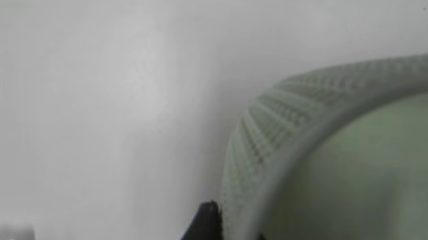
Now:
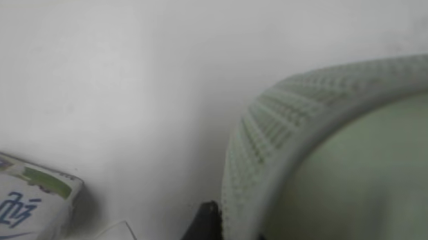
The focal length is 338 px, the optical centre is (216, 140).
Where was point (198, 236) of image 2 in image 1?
on the gripper
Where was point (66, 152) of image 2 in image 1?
out of view
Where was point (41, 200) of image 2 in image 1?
out of view
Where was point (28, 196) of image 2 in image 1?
out of view
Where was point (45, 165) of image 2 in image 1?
out of view
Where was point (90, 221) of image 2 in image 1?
out of view
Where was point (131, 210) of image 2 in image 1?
out of view
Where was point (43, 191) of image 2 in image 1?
out of view
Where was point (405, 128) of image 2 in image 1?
out of view
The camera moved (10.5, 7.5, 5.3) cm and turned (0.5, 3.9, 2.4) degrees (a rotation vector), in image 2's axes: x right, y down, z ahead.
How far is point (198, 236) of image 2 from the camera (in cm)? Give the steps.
Match in image 1: it moves with the camera, so can't triangulate
Estimated depth ≈ 9.3 cm
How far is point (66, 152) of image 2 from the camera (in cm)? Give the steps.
Match in image 1: out of view, so can't triangulate
Estimated depth ≈ 19.4 cm
